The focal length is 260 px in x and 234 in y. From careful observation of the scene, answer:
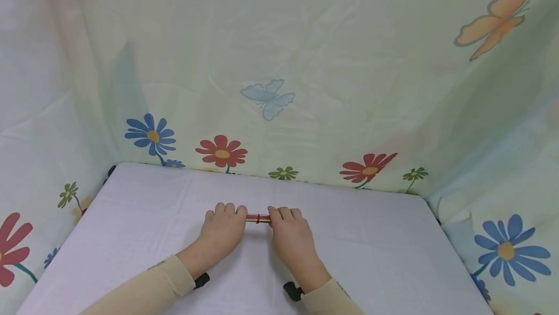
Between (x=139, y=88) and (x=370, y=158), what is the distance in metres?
0.62

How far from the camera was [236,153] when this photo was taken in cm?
74.2

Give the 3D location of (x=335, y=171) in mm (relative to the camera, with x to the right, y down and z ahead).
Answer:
(166, 45, 804)

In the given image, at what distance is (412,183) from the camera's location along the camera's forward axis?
2.948 feet

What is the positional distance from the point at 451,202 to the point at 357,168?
31.4 centimetres

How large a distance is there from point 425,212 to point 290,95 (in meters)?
0.62

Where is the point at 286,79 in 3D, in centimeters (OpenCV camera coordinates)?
(1.4, -18.4, 55.9)

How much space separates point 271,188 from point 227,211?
0.27 metres

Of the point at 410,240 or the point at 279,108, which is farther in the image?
the point at 410,240

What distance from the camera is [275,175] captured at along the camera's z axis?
843 millimetres

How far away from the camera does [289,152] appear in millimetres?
753

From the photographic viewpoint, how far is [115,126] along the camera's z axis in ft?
2.15

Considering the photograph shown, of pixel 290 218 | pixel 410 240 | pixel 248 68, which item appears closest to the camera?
pixel 248 68

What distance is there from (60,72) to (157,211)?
1.408ft

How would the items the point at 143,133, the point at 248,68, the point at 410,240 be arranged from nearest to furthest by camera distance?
the point at 248,68 < the point at 143,133 < the point at 410,240

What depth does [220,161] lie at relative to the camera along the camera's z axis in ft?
2.54

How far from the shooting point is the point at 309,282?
1.625 ft

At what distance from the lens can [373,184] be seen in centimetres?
90.6

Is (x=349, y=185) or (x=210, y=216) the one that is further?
(x=349, y=185)

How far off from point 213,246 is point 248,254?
0.576ft

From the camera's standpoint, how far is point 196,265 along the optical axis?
45.4 centimetres

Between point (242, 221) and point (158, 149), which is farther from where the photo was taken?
point (158, 149)

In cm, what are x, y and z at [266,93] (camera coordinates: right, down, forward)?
(-2.9, -15.9, 58.1)
